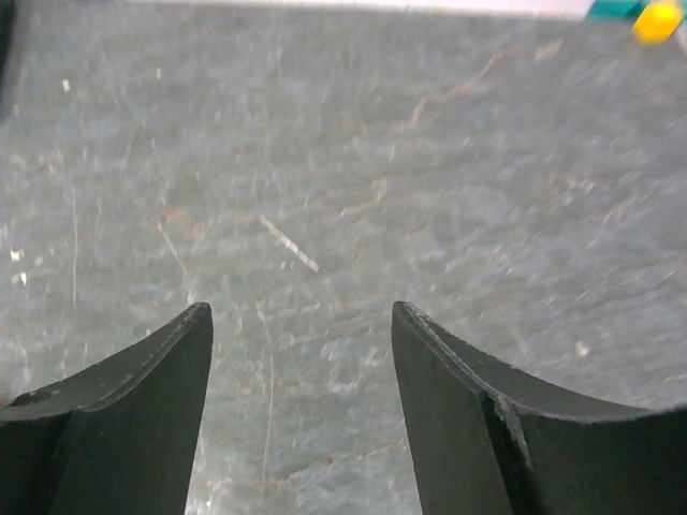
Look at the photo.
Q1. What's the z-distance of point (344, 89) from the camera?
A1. 463 mm

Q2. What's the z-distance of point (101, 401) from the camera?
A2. 69 mm

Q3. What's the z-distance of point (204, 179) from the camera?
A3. 408 mm

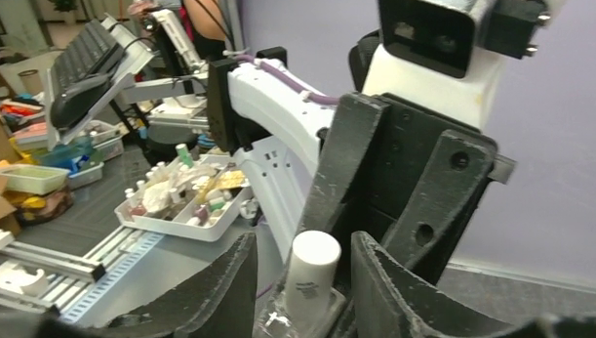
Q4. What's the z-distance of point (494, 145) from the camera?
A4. 167 mm

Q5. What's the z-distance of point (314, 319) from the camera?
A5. 148 mm

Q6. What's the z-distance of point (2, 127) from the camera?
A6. 2731 mm

